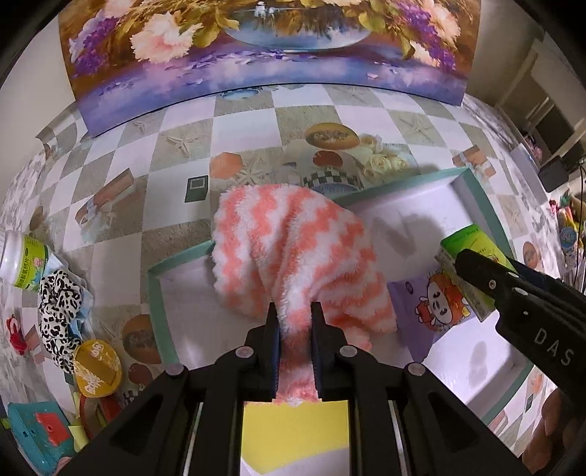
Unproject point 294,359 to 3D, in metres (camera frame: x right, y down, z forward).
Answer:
(0.001, 0.050, 0.096)

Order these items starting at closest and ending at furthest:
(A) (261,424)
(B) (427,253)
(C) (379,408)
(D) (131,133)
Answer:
(C) (379,408) < (A) (261,424) < (B) (427,253) < (D) (131,133)

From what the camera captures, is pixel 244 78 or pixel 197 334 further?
pixel 244 78

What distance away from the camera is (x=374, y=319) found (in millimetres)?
117

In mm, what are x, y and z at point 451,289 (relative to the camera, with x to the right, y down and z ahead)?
(119, 28, 136)

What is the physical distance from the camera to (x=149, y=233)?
0.163 metres

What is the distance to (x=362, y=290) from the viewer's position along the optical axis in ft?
0.376

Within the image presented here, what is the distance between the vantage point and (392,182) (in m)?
0.150

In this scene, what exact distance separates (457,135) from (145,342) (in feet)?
1.374

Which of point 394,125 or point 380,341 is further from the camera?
point 394,125

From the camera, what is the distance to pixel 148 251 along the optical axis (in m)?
0.159

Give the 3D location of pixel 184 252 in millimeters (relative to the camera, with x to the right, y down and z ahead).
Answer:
(-66, 0, 126)

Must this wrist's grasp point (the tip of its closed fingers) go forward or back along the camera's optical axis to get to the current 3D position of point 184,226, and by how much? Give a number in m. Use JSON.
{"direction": "forward", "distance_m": 0.035}

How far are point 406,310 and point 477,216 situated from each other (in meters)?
0.140

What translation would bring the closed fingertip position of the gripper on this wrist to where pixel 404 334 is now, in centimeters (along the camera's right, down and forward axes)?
(7.7, 2.1, 0.1)

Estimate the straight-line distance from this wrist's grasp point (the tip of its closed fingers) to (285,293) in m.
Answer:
0.036

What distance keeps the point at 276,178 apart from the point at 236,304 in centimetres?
10.6

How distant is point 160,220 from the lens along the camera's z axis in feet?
0.547

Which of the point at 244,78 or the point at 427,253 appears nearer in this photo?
the point at 427,253

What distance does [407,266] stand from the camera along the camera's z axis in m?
0.160

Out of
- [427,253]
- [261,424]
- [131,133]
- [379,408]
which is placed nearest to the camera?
[379,408]

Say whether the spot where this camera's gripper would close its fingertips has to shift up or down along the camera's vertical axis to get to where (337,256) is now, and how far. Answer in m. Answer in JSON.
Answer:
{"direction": "up", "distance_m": 0.033}

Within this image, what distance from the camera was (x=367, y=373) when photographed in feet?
0.212

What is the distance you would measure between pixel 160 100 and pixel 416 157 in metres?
0.311

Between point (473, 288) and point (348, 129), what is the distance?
0.604 feet

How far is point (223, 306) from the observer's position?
0.479 feet

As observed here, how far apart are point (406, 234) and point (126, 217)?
249 millimetres
